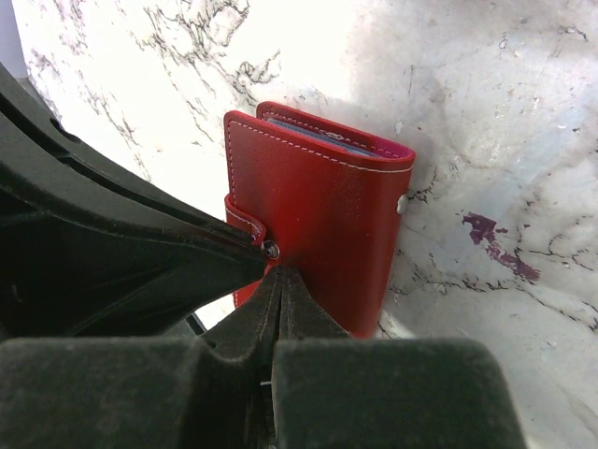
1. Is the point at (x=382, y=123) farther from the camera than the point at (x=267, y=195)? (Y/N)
N
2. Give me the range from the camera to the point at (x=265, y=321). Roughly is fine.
89 millimetres
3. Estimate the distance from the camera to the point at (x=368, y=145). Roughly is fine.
123 millimetres
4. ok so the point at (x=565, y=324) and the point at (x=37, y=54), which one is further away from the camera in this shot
The point at (x=37, y=54)
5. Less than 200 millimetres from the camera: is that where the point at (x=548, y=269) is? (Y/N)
Y
